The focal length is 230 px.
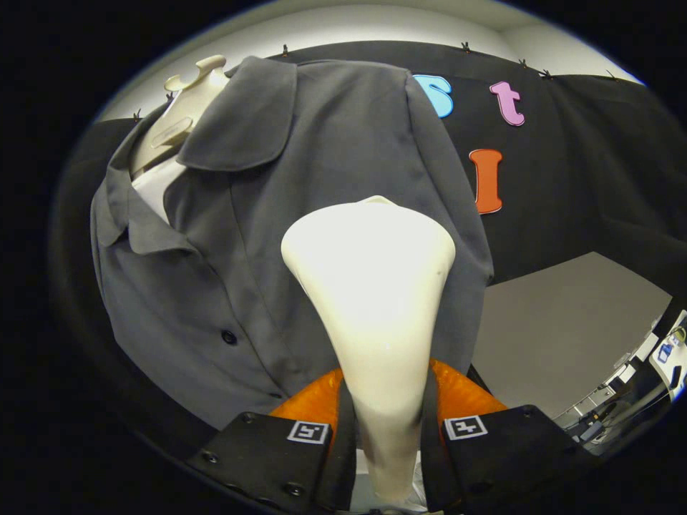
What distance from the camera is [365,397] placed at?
0.096 metres

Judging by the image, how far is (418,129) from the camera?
0.149m

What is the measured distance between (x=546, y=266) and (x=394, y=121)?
1285 mm

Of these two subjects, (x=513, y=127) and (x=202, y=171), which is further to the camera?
(x=513, y=127)

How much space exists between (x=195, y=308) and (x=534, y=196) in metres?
1.220

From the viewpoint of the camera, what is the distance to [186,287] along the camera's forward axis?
0.540 feet

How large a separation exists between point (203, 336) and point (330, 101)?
0.821 feet

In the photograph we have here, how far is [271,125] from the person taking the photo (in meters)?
0.136

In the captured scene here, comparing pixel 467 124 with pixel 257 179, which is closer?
pixel 257 179

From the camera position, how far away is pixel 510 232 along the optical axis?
0.852 meters

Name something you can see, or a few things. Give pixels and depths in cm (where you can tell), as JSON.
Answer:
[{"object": "grey shirt", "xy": [266, 214], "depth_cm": 15.8}, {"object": "white steamer", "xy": [371, 286]}, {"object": "mannequin", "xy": [184, 115]}]

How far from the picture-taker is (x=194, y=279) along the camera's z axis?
0.164 meters

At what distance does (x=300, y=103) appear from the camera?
14.0 cm

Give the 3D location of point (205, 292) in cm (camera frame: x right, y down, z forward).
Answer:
(-11.7, 3.1, 16.9)

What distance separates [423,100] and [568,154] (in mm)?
1282

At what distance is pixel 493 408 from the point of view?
0.062m

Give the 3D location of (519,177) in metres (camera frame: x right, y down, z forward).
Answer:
(0.734, -0.418, 0.749)

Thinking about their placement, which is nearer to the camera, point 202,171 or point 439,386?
point 439,386
